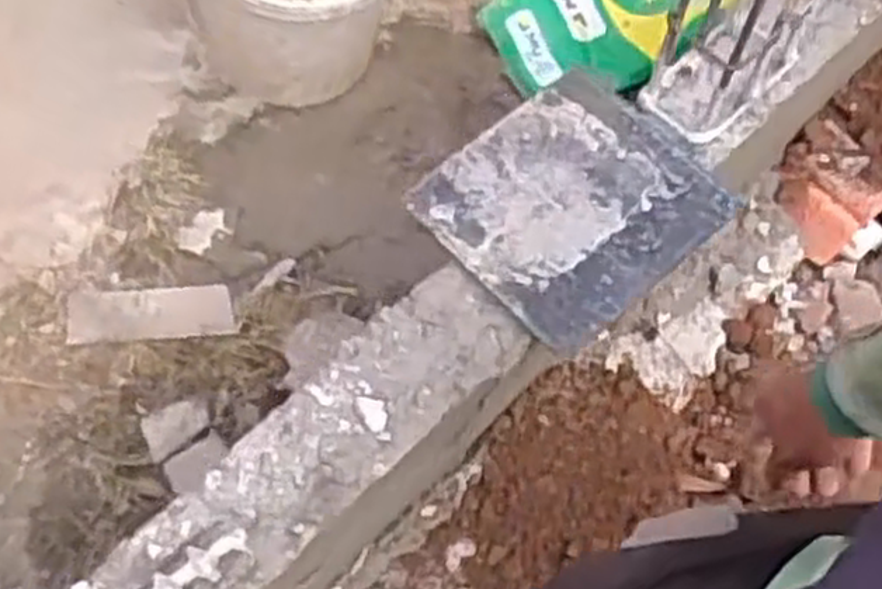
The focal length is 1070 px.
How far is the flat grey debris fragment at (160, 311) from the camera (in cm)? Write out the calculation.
Edge pixels: (65, 318), (234, 310)
True size: about 22.6 cm
Size in pixels = sqrt((234 - 65)^2 + (318 - 310)^2) = 169 px
Depth = focal length * true size / size in pixels = 1070 * 22.6 / 169 = 143.1 cm
